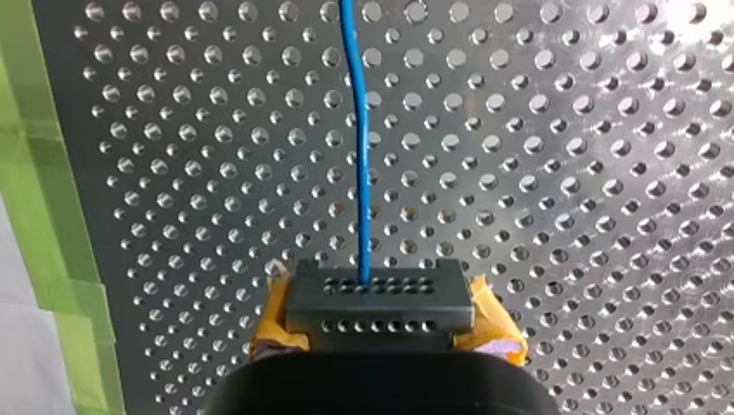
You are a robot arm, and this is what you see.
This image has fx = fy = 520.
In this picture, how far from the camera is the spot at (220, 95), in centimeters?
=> Approx. 27.0 cm.
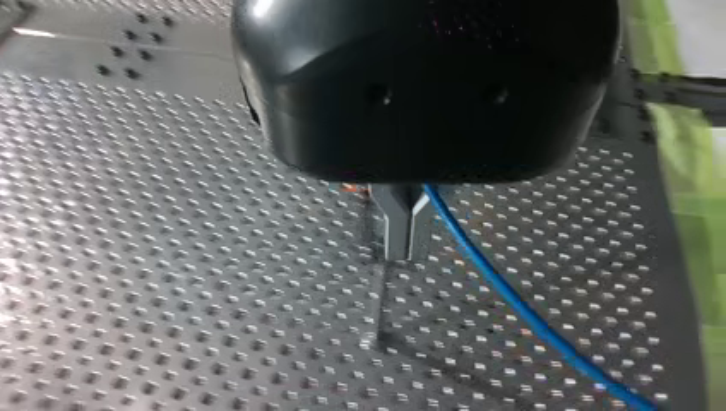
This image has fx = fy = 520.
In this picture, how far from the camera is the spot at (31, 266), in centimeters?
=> Approx. 39.1 cm.
